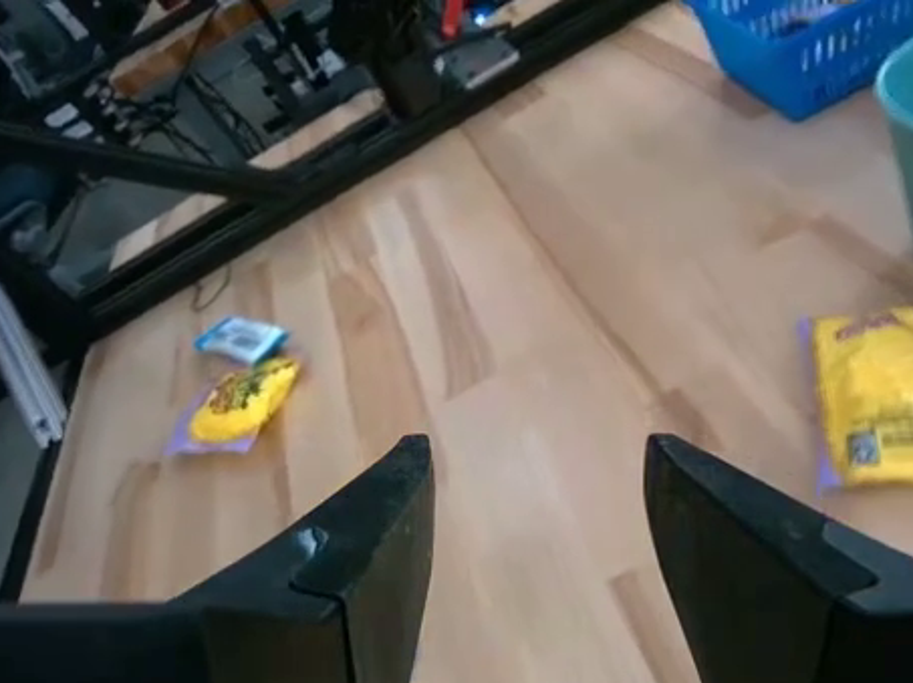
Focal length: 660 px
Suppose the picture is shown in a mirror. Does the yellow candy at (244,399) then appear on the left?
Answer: no
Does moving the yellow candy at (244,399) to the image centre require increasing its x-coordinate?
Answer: yes
